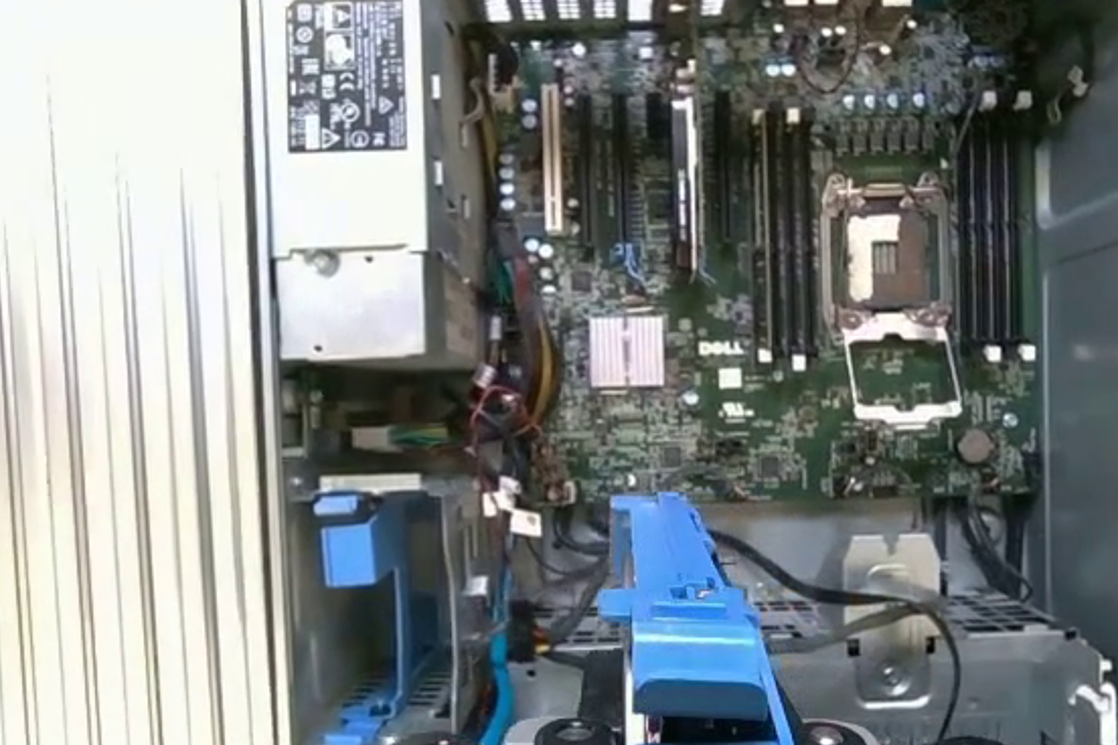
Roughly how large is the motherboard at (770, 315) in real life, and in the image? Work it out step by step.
Actual span ≈ 29.9 cm
Opposite edges: (758, 15), (778, 498)
Apparent span = √((778 − 758)² + (498 − 15)²) = 483 px
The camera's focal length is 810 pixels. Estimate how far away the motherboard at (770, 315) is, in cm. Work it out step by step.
Distance from the camera = focal length × actual span ÷ apparent span = 810 × 29.9 ÷ 483 = 50.1 cm
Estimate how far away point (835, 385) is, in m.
0.497
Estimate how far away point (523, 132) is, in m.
0.491
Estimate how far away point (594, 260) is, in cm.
49.8
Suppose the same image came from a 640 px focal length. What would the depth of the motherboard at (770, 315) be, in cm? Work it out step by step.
Distance from the camera = focal length × actual span ÷ apparent span = 640 × 29.9 ÷ 483 = 39.6 cm
